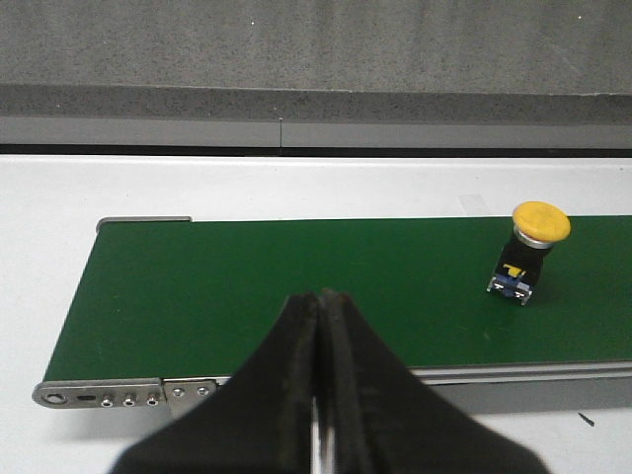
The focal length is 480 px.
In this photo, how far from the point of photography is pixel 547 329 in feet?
1.161

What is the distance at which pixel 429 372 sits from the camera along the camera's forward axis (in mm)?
329

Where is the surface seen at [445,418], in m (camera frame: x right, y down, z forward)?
(0.018, 0.028, 0.067)

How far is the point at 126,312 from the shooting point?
352mm

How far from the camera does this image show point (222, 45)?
2.052ft

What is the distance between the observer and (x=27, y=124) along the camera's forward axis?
572 mm

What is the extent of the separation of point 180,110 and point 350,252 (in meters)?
0.287

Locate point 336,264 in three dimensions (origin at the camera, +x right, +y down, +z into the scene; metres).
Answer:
(0.016, 0.040, 0.396)

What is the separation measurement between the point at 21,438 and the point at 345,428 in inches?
14.75

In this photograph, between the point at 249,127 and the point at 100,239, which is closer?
the point at 100,239

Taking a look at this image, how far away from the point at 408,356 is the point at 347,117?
32.7 cm

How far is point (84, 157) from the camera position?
23.39 inches

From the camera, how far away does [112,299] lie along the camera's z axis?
360 mm

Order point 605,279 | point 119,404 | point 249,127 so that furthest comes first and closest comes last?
point 249,127
point 605,279
point 119,404

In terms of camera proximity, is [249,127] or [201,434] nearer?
[201,434]

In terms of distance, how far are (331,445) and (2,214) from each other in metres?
0.544

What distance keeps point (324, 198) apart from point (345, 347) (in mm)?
472

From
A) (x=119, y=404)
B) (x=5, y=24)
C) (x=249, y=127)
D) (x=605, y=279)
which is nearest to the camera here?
(x=119, y=404)

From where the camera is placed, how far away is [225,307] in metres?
0.358

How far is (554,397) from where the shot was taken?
0.388m

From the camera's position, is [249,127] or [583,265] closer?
[583,265]

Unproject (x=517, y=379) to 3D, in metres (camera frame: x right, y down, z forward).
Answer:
(0.140, 0.114, 0.339)

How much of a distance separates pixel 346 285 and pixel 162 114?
325 mm
